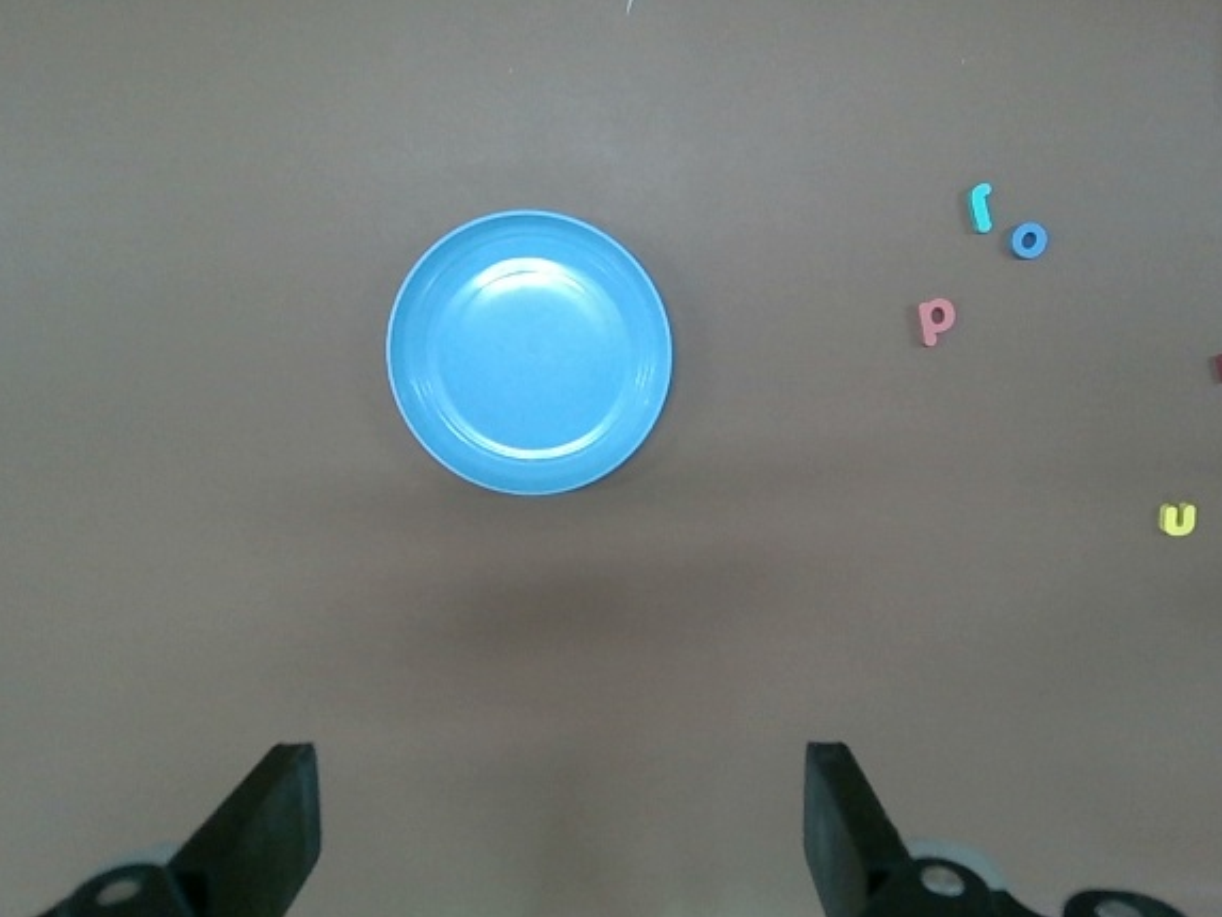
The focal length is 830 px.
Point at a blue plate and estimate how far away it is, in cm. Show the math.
Location: (527, 331)
Endpoints: (387, 352), (670, 352)
Size in the image = 670 - 387 = 283 px
Real size ~ 19.8 cm
Depth = focal length * real size / size in the image = 830 * 19.8 / 283 = 58.1 cm
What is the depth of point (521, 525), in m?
0.62
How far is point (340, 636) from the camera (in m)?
0.64
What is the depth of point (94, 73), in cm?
55.7
